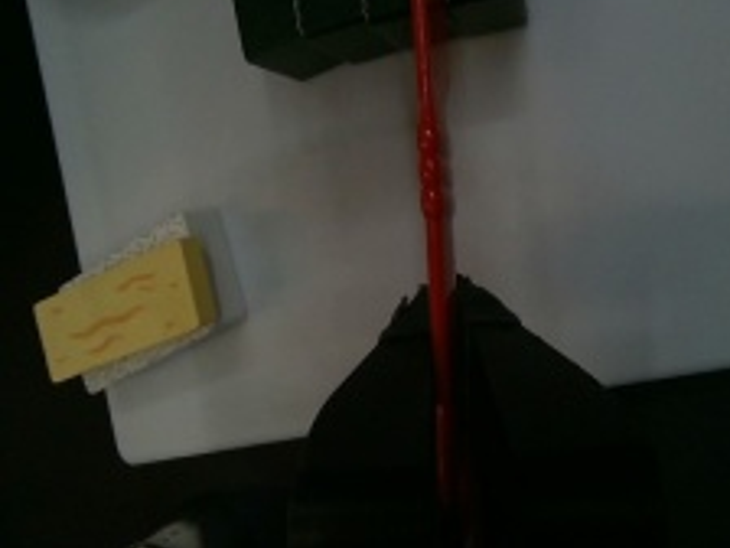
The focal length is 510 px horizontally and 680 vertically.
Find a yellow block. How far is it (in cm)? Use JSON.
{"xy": [161, 295], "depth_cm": 17.4}
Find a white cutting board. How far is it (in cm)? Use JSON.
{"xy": [614, 184], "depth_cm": 16.4}
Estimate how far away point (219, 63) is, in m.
0.20
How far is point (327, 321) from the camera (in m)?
0.20
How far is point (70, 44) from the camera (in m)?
0.23
